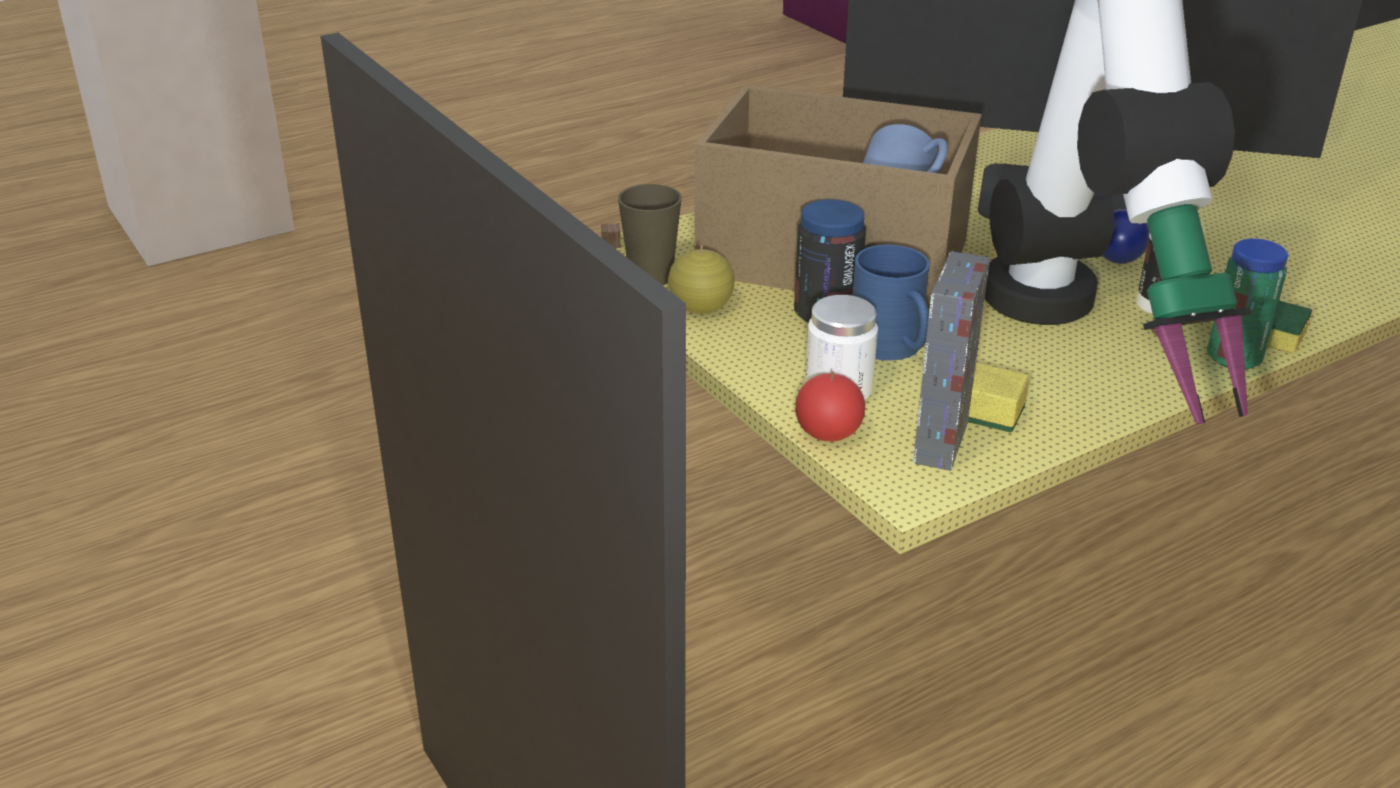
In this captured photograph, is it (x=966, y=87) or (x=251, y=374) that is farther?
(x=251, y=374)

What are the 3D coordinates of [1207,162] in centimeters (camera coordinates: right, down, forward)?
(46.6, -21.2, 128.4)

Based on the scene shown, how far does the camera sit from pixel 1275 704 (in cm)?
215.3

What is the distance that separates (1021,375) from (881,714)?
855mm

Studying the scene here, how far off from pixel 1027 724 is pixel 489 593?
96.3 centimetres

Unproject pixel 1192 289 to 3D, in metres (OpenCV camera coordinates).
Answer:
(0.449, -0.095, 1.276)

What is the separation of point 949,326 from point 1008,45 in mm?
655

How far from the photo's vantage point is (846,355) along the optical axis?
142.3 centimetres

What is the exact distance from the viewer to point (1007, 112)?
1.837 m

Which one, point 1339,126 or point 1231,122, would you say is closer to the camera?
point 1231,122

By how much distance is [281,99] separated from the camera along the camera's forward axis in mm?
4227

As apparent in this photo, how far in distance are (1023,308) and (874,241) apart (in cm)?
18.7

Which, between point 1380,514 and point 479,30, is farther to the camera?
point 479,30

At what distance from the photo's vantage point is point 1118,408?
4.805 ft

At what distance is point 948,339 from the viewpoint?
4.244ft

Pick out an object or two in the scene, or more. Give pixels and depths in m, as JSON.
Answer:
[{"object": "mug", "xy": [895, 297], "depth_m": 1.498}, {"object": "box", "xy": [950, 359], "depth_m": 1.304}]

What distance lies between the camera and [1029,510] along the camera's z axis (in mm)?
2557

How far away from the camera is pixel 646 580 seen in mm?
1159
